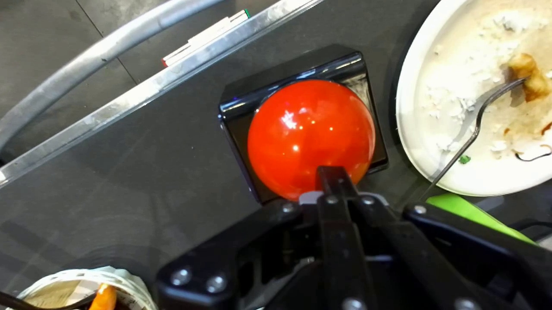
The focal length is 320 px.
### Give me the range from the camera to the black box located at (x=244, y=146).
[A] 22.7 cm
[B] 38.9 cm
[A]

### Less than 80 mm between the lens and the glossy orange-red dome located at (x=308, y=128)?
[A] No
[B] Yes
[A]

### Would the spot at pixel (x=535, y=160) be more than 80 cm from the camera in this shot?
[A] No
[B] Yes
[A]

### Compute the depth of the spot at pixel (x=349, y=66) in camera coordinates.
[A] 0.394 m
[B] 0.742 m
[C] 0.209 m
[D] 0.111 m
[C]

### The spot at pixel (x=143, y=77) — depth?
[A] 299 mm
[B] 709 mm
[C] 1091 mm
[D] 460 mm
[C]

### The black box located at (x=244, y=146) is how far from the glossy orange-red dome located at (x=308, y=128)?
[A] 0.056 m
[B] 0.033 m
[A]

